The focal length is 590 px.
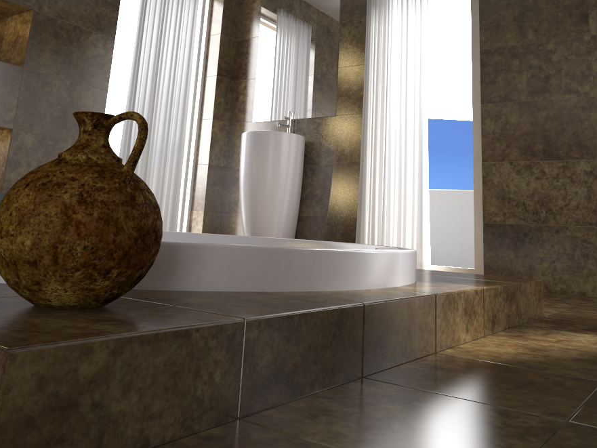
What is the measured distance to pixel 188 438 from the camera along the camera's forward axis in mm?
759

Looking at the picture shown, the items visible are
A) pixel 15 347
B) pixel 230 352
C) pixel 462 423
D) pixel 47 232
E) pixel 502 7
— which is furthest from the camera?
pixel 502 7

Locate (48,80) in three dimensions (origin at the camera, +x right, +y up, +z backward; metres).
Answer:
(-1.50, 0.84, -3.40)

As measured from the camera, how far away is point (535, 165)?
133 inches

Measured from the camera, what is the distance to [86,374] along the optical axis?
64cm

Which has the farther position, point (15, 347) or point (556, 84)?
point (556, 84)

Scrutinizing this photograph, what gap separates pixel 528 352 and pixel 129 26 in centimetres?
455

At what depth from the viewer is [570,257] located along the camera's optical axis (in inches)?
129

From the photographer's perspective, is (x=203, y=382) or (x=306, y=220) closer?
(x=203, y=382)

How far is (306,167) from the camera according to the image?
14.0ft

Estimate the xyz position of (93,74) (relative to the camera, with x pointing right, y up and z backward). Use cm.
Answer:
(-132, 94, -365)

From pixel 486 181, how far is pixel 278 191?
52.7 inches

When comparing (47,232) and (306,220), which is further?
(306,220)

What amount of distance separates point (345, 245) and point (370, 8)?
7.30ft

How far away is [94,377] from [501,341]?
3.95ft

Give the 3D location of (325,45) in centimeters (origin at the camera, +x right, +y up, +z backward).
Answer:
(20, 131, -422)

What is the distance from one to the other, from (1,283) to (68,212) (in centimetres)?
42

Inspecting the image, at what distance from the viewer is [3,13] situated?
3.36m

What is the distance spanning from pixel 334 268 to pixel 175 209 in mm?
3075

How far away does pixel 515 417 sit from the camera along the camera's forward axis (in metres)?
0.93

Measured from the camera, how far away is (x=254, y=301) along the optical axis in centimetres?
103

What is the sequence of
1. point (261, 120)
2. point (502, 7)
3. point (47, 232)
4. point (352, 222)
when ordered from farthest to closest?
point (261, 120), point (352, 222), point (502, 7), point (47, 232)

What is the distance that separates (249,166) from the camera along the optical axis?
13.2ft
